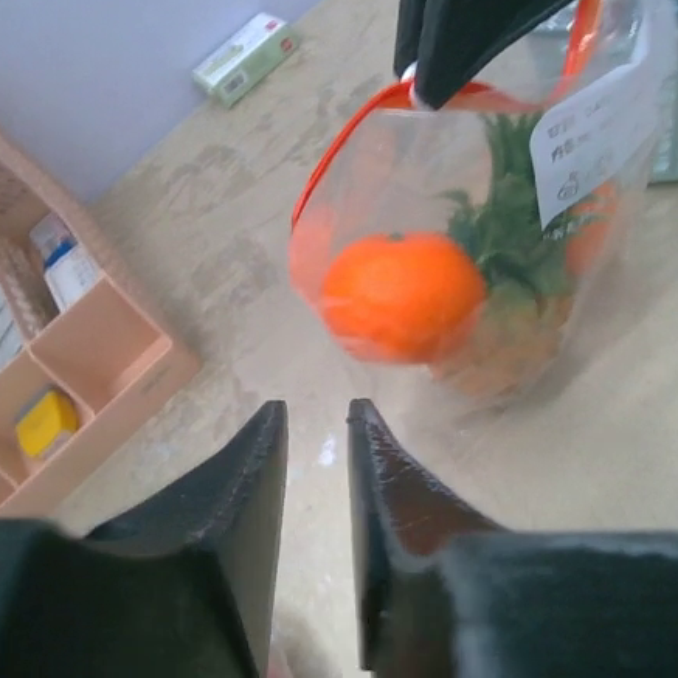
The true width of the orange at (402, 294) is 72 mm.
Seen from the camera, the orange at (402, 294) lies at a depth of 248 mm.
